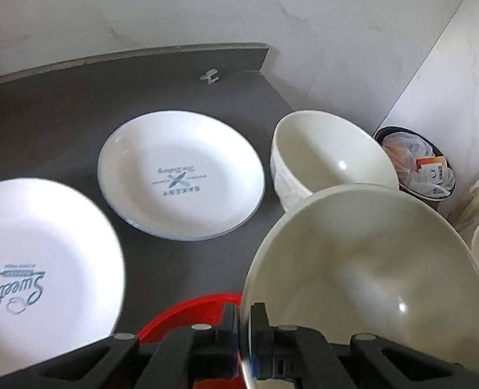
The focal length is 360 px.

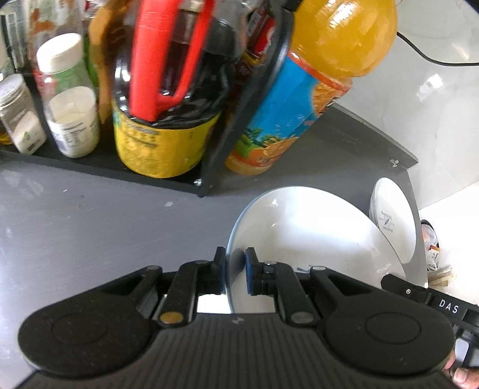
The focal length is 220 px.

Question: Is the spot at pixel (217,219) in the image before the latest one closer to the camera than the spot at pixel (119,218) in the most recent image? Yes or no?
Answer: no

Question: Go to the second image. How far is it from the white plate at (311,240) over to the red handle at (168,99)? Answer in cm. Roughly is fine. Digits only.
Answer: 17

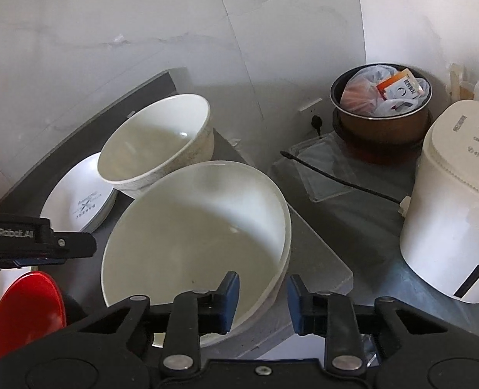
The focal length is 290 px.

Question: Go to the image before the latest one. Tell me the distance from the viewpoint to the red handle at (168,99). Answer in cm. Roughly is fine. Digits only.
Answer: 14

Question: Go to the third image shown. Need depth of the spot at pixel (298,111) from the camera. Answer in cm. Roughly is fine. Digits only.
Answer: 76

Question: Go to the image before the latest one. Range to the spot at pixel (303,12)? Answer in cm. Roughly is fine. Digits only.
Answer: 11

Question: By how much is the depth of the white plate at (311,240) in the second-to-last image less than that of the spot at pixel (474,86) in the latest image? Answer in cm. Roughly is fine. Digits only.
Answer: 17

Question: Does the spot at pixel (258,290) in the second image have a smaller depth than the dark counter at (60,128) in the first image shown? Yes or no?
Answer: yes

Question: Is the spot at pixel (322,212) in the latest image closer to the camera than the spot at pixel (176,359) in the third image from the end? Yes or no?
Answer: no

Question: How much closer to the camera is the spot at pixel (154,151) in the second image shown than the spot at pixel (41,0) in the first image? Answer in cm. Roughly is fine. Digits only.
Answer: 15

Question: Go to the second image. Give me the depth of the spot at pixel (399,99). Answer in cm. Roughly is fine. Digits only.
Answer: 32

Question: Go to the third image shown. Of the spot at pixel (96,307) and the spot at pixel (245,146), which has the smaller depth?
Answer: spot at pixel (96,307)

